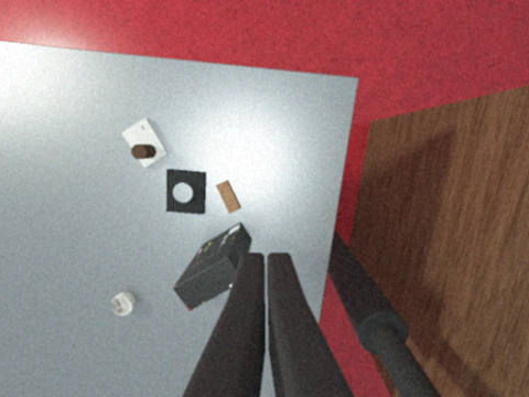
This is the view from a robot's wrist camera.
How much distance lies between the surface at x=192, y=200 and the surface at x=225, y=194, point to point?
6 centimeters
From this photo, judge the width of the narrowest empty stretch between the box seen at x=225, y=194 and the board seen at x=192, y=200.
2 centimeters
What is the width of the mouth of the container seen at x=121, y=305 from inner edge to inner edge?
4 centimeters
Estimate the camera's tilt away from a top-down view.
12 deg
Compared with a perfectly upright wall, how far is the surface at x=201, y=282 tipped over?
90 deg
